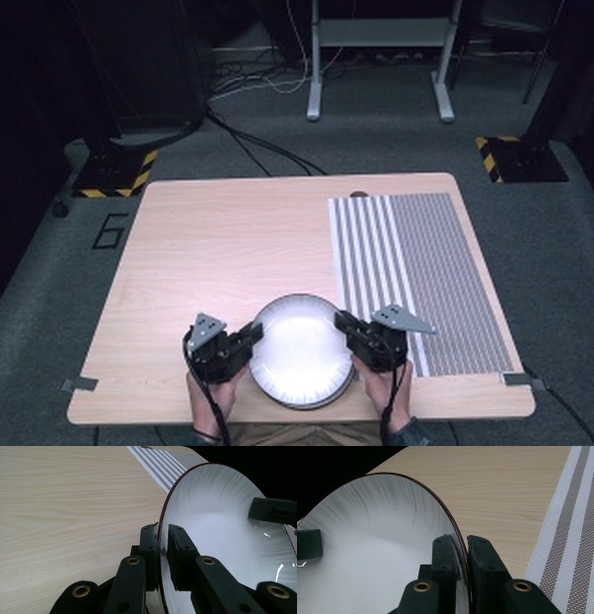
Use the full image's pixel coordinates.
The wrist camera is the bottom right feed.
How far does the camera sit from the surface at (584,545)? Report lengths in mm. Approx. 200 mm.
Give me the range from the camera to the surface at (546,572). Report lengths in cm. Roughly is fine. Approx. 19 cm.
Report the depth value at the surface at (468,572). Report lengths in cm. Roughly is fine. Approx. 9 cm.
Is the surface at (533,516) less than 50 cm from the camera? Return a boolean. True
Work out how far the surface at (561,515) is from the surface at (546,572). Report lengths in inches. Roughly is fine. Approx. 3 in.
